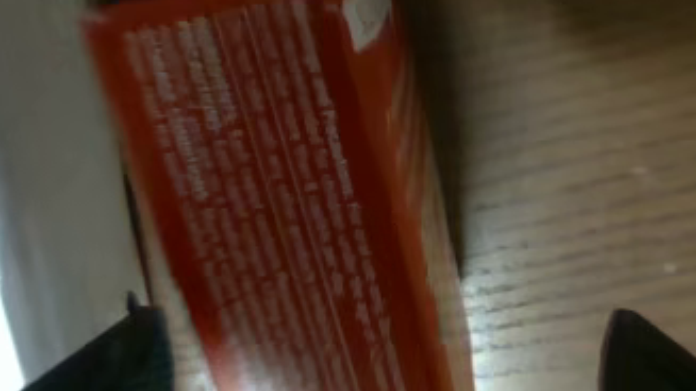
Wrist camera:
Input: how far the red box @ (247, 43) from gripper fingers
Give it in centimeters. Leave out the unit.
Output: 5.1
